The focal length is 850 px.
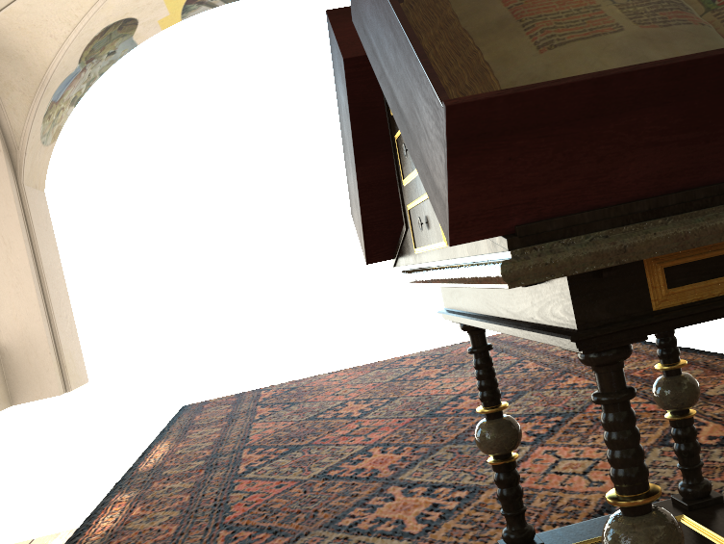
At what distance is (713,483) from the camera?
348 centimetres

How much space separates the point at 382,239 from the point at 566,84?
1.64 meters

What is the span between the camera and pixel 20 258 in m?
16.7

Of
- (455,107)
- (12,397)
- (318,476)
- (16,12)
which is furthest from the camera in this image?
(12,397)

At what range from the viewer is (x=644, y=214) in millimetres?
1407

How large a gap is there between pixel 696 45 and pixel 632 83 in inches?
5.4

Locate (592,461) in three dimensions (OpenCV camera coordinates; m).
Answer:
(1.17, 0.96, 4.22)

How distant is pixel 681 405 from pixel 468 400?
3946 mm

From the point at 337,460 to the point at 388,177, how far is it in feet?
10.6

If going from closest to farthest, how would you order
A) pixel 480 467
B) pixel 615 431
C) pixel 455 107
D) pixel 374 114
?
pixel 455 107 → pixel 615 431 → pixel 374 114 → pixel 480 467

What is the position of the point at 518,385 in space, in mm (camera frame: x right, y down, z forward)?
(1269, 918, 6810)

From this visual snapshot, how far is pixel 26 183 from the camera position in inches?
686

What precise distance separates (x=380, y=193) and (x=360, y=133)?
0.25 metres

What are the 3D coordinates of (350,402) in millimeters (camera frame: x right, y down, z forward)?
(-104, 1201, 7805)

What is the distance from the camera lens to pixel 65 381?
17.1m

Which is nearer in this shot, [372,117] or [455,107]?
[455,107]

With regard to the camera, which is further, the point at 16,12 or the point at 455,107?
the point at 16,12

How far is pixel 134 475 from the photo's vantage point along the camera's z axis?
6590 mm

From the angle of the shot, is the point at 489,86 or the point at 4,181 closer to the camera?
the point at 489,86

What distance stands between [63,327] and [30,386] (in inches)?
59.9

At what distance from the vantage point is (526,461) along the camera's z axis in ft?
14.7

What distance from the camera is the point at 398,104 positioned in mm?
1607

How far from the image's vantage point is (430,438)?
5555mm
